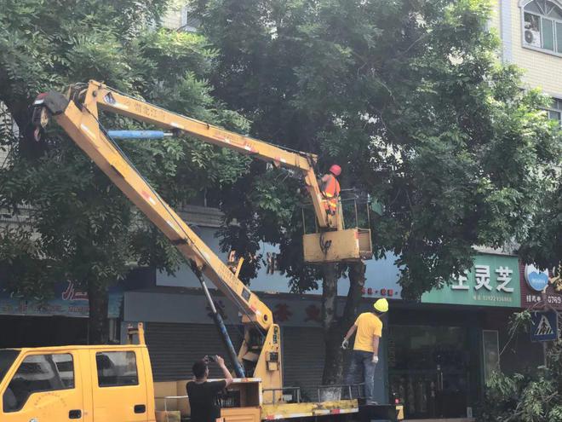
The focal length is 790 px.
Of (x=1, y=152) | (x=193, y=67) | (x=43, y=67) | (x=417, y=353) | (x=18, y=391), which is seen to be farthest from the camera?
(x=417, y=353)

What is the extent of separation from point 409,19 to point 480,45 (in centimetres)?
133

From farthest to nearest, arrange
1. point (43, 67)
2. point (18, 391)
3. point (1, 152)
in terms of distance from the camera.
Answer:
point (1, 152) → point (43, 67) → point (18, 391)

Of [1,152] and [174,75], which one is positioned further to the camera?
[1,152]

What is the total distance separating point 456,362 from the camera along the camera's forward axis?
21.7 metres

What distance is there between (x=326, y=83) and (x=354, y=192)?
1896 mm

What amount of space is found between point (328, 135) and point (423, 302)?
20.8 feet

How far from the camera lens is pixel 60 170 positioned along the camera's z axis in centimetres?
1040

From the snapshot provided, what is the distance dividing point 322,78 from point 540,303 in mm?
9162

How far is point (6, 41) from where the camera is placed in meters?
9.73

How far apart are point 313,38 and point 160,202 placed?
458cm

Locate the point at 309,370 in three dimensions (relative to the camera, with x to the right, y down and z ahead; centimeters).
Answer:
(67, 374, 1852)

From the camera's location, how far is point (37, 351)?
8523mm

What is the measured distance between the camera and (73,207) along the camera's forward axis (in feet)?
34.3

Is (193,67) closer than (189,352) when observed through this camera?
Yes

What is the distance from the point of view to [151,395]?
918cm

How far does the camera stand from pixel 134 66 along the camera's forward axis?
1128 cm

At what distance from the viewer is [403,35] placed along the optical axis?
46.1ft

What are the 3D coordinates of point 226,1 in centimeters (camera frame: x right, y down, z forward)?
(-95, -361, 1359)

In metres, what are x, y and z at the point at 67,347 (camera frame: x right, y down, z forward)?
(-2.37, 1.52, 8.77)

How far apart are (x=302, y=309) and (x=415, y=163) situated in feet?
20.3

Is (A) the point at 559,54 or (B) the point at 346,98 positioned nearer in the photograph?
(B) the point at 346,98

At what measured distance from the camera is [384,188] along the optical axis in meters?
14.1
